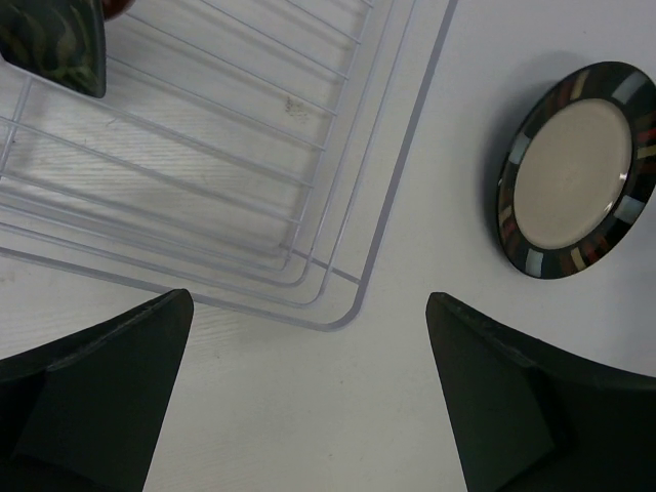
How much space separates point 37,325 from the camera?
0.895 feet

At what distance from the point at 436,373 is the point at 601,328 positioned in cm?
26.2

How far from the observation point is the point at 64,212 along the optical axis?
269 mm

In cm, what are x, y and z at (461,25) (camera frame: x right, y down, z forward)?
(12.8, -21.2, 36.9)

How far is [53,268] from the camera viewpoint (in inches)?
10.63

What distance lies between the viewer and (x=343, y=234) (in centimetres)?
35.4

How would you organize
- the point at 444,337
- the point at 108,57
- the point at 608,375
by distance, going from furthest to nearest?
the point at 108,57
the point at 444,337
the point at 608,375

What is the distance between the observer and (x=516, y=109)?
40.8 centimetres

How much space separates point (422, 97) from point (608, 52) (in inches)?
10.22

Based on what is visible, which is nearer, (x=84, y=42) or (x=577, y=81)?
(x=84, y=42)

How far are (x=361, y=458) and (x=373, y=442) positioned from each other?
2.0 centimetres

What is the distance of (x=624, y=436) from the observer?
0.055 m

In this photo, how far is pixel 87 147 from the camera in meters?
0.269

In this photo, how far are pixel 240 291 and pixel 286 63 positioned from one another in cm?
18.4

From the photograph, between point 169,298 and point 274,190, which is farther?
point 274,190

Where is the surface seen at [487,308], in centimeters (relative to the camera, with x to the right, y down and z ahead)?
(17.7, 6.0, 43.2)

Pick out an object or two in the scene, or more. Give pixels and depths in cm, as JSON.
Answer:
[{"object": "rack", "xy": [205, 174], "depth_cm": 30.2}, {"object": "black floral plate", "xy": [62, 41], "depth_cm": 20.7}]

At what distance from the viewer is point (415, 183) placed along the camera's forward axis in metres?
0.375
